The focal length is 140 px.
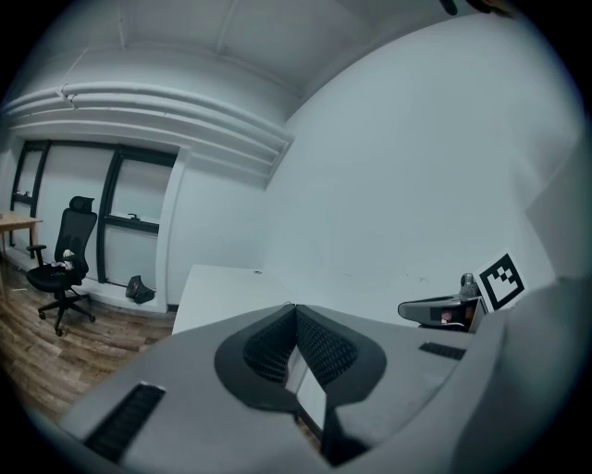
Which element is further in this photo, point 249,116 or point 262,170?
point 262,170

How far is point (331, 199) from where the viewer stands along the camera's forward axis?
700 mm

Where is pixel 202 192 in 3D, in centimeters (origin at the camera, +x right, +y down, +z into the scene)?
(-99.4, -47.7, 129.8)

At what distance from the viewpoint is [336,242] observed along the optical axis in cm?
63.1

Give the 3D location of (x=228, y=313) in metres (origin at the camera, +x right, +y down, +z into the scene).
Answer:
(-0.281, 0.321, 0.510)

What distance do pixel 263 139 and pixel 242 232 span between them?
1.059m

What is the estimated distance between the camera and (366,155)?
0.548 meters

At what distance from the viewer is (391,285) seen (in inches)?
15.54

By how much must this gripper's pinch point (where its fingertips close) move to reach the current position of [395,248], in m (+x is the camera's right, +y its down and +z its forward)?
(0.326, -0.014, 0.298)

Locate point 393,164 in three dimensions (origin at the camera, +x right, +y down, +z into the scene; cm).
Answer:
(37.9, -28.0, 44.0)

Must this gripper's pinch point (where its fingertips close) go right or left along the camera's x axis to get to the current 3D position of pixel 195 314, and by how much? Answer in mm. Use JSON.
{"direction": "left", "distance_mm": 394}

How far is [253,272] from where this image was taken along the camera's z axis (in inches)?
44.09

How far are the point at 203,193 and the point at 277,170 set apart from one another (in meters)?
0.832

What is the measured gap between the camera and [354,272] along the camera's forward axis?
0.523 meters

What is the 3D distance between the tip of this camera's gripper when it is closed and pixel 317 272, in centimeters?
61.0

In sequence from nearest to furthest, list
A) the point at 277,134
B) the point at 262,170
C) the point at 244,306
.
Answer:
the point at 244,306
the point at 277,134
the point at 262,170

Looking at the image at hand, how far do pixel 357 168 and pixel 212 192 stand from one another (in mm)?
1427

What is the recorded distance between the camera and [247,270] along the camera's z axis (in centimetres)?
113.4

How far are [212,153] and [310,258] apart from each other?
1539 millimetres

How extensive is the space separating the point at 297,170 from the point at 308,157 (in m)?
0.148

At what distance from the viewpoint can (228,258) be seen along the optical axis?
153.4 cm

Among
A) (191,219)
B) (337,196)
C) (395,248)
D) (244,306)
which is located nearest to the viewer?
(395,248)

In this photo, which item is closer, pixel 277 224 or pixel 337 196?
pixel 337 196

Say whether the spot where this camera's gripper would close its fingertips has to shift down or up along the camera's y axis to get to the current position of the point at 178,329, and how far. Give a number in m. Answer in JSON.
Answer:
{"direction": "down", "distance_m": 0.250}

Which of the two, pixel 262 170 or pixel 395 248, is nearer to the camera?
pixel 395 248

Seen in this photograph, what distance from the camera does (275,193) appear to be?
4.486 ft

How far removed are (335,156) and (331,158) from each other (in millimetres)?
28
